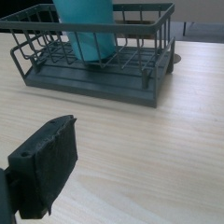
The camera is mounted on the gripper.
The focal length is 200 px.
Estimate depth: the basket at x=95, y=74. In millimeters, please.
312
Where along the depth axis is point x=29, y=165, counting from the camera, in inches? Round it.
3
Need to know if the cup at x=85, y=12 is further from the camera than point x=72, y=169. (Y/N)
Y
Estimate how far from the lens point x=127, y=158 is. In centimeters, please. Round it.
21
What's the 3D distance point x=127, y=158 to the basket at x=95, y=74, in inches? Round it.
6
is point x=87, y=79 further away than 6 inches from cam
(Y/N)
Y
